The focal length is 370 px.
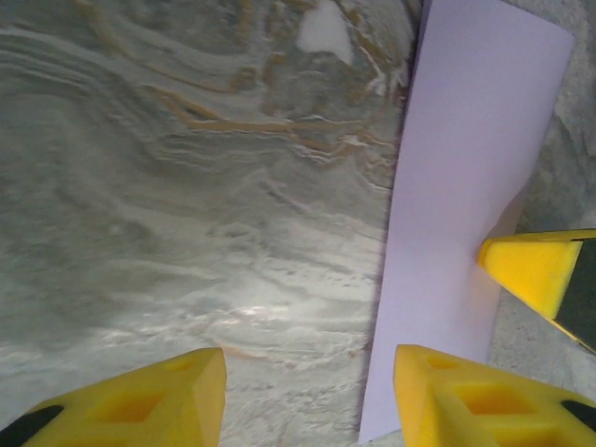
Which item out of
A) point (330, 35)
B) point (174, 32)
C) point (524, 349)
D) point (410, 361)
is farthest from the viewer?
point (524, 349)

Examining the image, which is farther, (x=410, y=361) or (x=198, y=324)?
(x=198, y=324)

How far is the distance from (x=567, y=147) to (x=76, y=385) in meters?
0.263

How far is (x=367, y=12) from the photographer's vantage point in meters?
0.127

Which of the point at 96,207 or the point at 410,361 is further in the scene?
the point at 96,207

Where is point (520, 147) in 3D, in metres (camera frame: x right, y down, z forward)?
(0.115, -0.039, 0.191)

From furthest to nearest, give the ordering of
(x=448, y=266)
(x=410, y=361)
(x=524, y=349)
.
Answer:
(x=524, y=349) → (x=448, y=266) → (x=410, y=361)

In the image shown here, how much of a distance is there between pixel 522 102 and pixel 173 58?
16.7 centimetres

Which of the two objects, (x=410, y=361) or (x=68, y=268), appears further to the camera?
(x=68, y=268)

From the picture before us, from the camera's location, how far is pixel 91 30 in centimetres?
9.1

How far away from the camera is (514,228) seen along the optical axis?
20.6 centimetres

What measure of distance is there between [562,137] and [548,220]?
0.161 feet

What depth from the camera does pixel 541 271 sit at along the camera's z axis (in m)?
0.160

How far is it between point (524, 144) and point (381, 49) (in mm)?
107

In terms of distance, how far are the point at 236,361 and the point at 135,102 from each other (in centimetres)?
9.1

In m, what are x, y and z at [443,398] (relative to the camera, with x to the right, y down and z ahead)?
(0.025, 0.030, 0.064)

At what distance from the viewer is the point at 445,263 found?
18.0 cm

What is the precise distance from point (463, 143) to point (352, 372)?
115 mm

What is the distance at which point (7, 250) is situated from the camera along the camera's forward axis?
0.092 m

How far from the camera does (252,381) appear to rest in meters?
0.139

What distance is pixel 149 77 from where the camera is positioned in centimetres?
9.9

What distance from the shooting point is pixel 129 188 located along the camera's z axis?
4.05 inches

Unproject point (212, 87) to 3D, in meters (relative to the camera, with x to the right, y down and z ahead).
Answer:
(-0.025, -0.039, 0.108)
